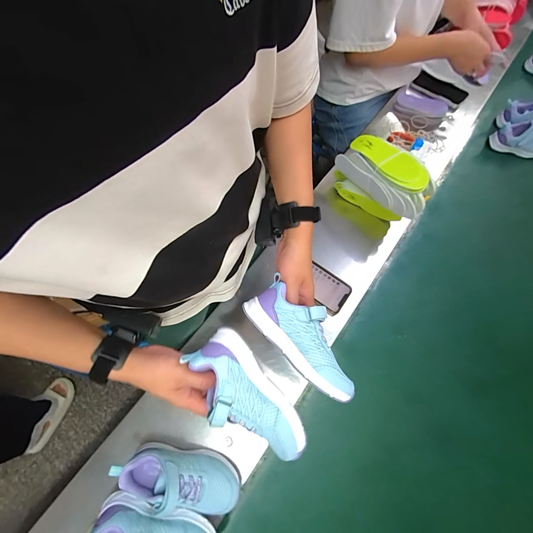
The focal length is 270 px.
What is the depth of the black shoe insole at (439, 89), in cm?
83.1
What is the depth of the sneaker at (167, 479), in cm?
43.2
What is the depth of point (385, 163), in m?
0.54
